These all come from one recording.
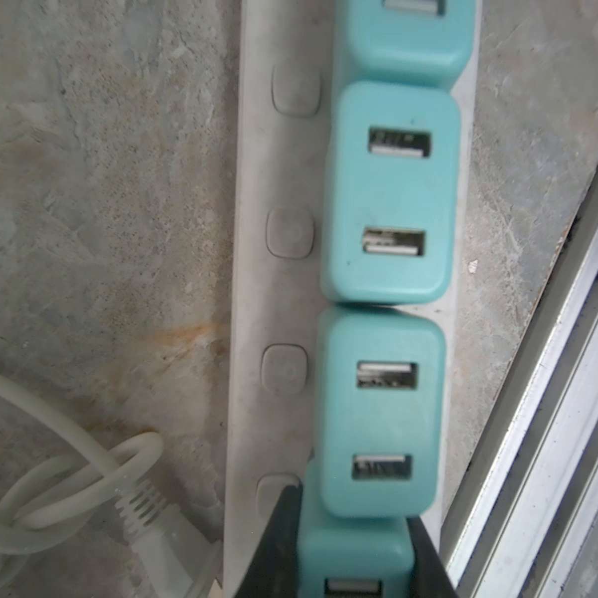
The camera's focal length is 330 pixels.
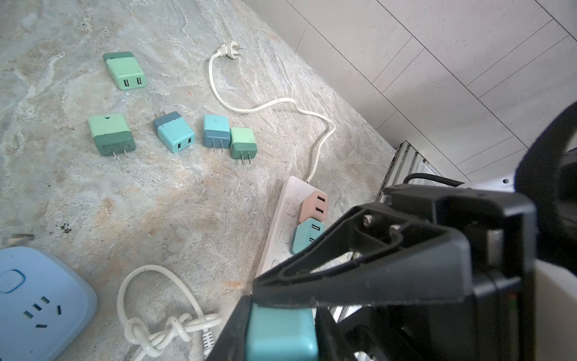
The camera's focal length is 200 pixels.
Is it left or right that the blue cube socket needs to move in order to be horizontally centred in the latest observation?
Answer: right
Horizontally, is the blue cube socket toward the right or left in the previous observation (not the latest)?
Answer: right
